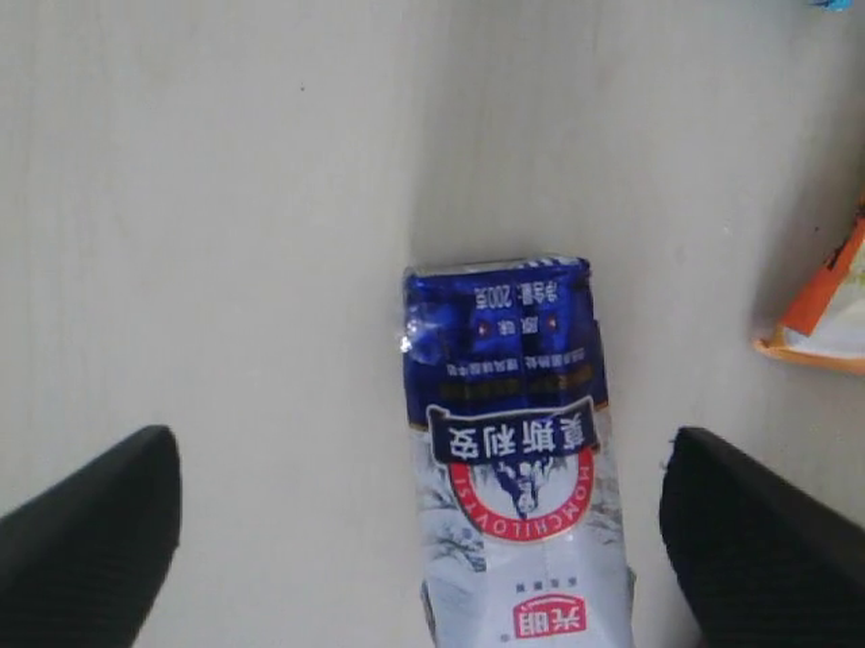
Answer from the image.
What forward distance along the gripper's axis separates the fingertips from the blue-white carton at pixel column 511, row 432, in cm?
3.8 centimetres

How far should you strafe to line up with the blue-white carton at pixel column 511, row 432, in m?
right 0.021 metres

